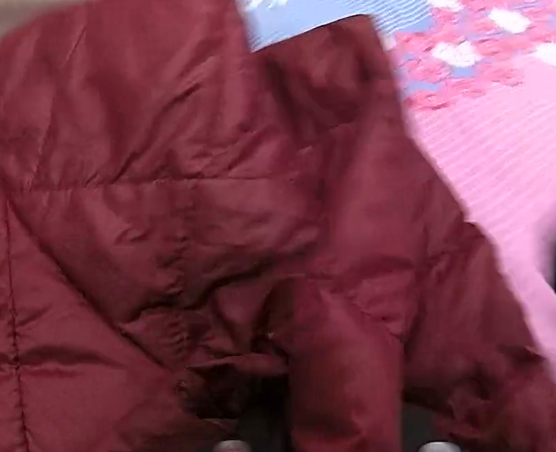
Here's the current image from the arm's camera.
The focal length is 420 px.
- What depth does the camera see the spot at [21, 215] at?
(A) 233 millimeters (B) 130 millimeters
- (B) 130 millimeters
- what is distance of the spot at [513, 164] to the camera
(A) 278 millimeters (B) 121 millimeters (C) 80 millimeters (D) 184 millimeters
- (D) 184 millimeters
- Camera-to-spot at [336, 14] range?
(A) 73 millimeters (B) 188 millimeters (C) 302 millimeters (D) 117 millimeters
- (C) 302 millimeters
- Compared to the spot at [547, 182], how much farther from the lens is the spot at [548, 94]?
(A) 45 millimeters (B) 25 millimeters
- (A) 45 millimeters
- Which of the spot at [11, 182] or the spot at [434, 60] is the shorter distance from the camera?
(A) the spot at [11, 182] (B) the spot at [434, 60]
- (A) the spot at [11, 182]
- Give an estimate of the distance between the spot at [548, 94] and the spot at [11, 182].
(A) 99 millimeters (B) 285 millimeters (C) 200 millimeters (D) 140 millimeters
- (B) 285 millimeters
